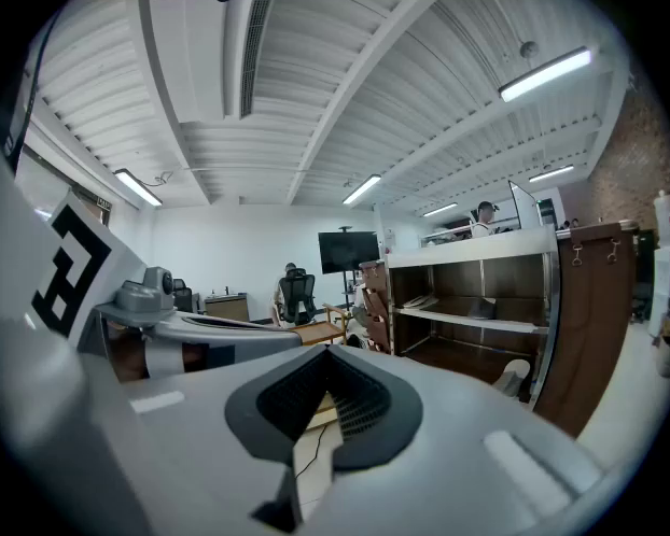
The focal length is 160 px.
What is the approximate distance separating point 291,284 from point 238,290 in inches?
62.33

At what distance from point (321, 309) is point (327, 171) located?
3018mm

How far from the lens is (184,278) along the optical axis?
2516mm

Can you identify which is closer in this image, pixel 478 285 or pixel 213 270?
pixel 478 285

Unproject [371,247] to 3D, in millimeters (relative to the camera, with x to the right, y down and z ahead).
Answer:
(698, -405, 3076)

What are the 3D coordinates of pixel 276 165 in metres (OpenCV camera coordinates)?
(-0.995, -1.763, 2.392)

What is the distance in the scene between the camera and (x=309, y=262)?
147.83 inches

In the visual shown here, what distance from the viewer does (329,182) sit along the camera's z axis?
3.233 m

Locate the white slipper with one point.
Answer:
(513, 376)

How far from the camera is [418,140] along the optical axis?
206.1 centimetres

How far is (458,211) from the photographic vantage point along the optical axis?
474.2cm

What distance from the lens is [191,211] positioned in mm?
2618

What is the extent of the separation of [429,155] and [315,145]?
190.9cm

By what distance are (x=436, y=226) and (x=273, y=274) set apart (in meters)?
5.857

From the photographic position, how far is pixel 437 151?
205.4 centimetres

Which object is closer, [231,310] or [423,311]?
[423,311]

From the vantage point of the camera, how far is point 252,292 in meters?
3.141

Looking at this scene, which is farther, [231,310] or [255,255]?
[255,255]
